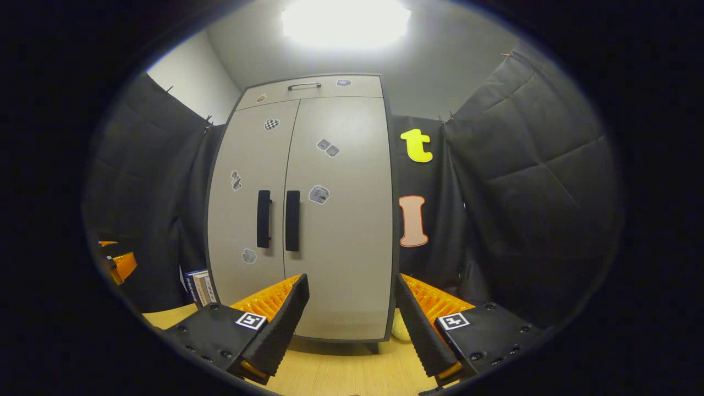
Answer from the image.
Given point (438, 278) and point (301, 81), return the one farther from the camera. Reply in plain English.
Point (438, 278), I'd say.

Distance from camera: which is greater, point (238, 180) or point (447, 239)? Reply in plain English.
The more distant is point (447, 239).

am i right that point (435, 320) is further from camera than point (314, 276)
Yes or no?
No.

